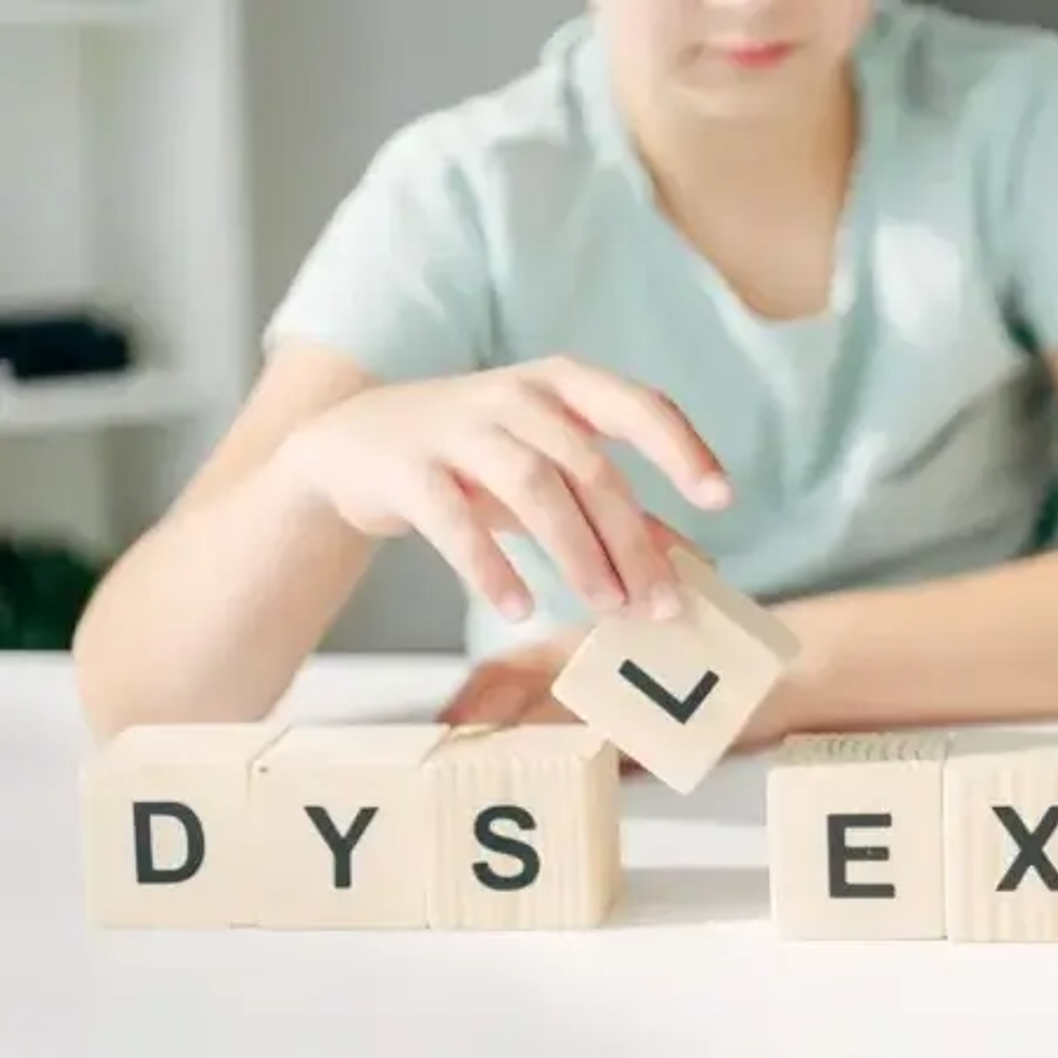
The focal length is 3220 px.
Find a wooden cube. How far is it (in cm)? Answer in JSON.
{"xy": [679, 676], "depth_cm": 85.4}
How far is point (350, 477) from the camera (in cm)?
95.4
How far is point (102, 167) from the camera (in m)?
1.259
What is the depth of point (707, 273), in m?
1.153
